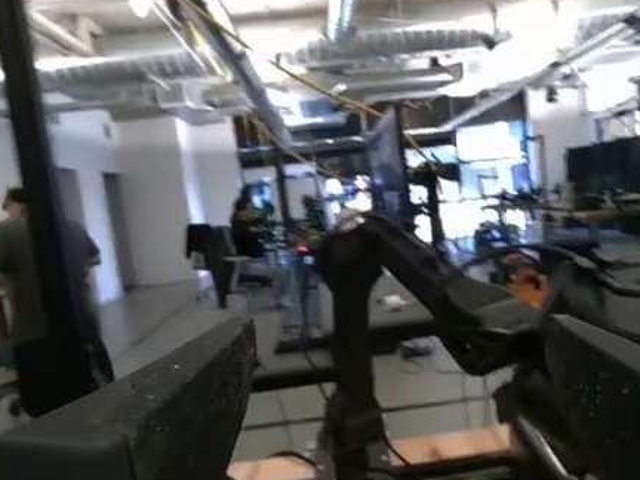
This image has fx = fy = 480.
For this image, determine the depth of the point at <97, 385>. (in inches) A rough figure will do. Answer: 26
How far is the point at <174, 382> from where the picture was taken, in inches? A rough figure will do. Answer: 3
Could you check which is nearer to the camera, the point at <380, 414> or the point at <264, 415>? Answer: point at <380, 414>
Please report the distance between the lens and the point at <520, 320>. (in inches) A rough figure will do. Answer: 15
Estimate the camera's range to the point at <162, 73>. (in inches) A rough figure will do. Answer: 190
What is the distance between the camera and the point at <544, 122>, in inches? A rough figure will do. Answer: 202
